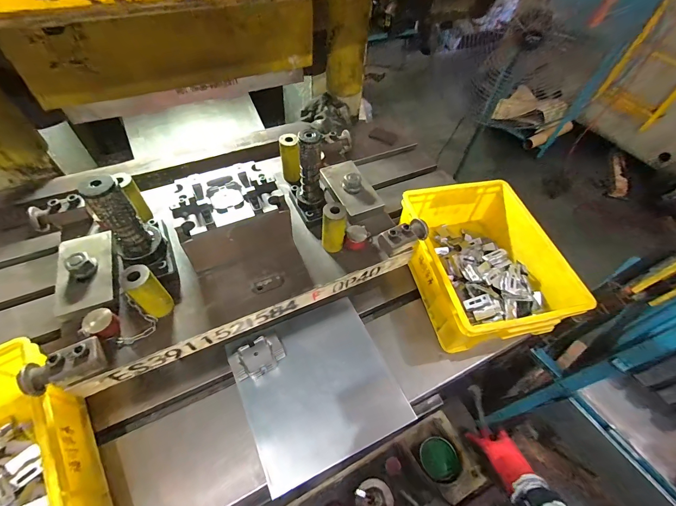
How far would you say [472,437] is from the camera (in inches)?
22.98

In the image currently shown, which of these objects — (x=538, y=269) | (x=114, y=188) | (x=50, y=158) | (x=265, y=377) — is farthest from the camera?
(x=50, y=158)

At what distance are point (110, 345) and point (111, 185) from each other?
23.2 centimetres

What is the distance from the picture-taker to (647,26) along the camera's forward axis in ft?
6.201

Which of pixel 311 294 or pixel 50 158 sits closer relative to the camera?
pixel 311 294

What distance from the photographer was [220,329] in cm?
51.6

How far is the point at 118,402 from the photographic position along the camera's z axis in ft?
1.841

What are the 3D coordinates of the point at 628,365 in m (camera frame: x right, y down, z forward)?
(0.668, 0.258, 0.729)

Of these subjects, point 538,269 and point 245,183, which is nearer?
point 245,183

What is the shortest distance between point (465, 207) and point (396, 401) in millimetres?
490

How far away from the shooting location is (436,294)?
0.653m

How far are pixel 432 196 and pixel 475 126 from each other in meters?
1.575

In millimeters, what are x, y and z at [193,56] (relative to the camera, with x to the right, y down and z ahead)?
(-125, -170, 275)

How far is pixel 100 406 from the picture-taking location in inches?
21.45

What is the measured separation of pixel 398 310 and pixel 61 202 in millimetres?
677

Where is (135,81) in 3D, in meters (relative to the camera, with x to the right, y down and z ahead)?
(-0.167, -0.141, 0.261)

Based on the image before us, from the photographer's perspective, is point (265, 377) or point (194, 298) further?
point (265, 377)

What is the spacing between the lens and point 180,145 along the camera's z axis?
113.3 centimetres

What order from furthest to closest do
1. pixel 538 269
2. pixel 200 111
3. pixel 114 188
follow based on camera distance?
pixel 200 111 → pixel 538 269 → pixel 114 188

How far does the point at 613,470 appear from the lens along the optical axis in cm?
91.3

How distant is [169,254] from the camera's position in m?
0.554

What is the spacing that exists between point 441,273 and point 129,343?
531mm

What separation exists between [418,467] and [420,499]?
0.049m
